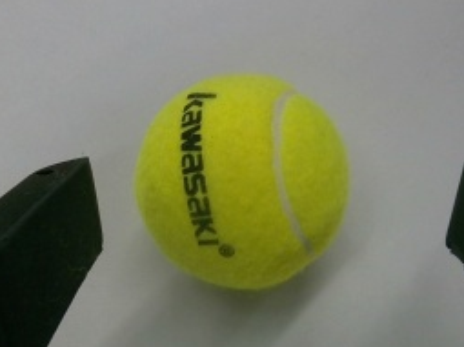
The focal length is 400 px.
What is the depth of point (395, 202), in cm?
16.1
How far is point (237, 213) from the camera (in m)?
0.095
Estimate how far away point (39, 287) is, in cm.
7.2
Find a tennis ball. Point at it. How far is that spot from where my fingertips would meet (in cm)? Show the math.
Where the fingertips would meet: at (266, 193), depth ~ 10.8 cm
Tennis ball: at (242, 173), depth ~ 9.3 cm
Forward = object depth - fingertip depth = 9.3 - 10.8 = -1.5 cm
Right of the fingertips ~ -0.6 cm
Down from the fingertips ~ -0.4 cm
Straight-line distance = sqrt(forward**2 + right**2 + down**2) = sqrt((-1.5)**2 + (-0.6)**2 + (-0.4)**2) = 1.7 cm
